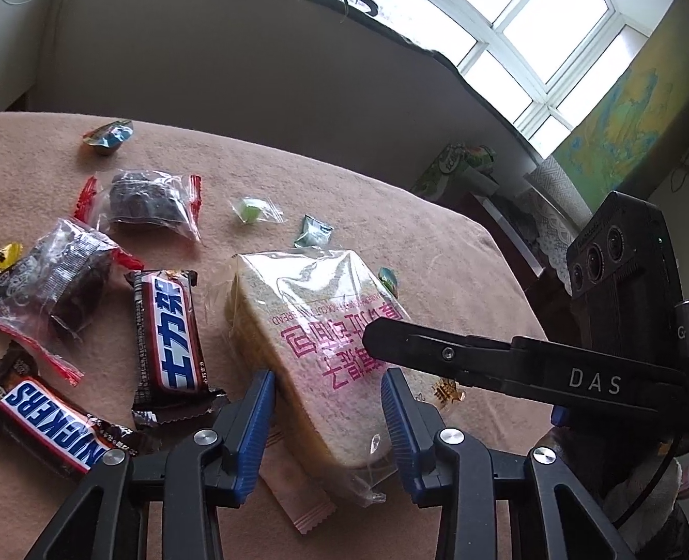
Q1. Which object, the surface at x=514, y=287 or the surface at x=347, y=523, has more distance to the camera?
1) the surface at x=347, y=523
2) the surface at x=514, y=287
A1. 2

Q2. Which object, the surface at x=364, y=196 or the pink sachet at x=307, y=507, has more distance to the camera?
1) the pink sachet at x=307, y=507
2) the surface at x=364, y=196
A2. 2

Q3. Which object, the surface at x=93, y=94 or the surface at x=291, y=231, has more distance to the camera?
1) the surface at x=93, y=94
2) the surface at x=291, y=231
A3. 1

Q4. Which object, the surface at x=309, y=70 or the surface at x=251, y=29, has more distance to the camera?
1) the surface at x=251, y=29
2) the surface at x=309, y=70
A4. 2

